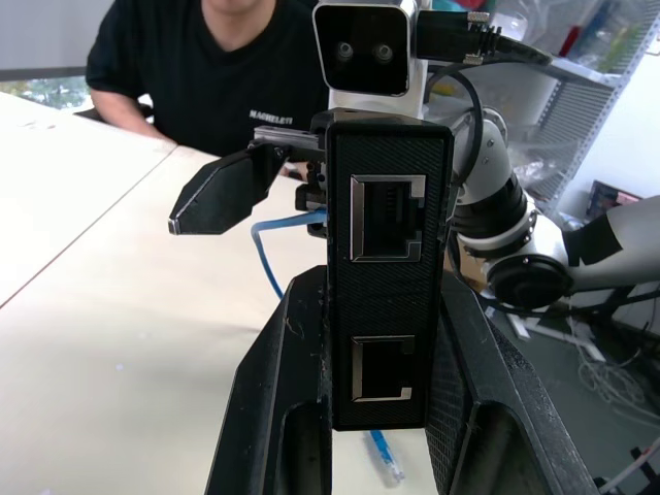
> i need the depth for the surface at <385, 265>
(Unit: mm) Number only.
73
> For my depth test, please say which of the surface at <162, 305> and the surface at <413, 419> is the farther object.
surface at <162, 305>
> camera to the surface at <410, 333> distance pls
(Unit: mm) Number only.
75
> Who's farther from the camera here, the surface at <401, 143> or the surface at <507, 289>?
surface at <507, 289>
> So how far is the surface at <410, 333> from the surface at <125, 365> (mm)? Number only.
258
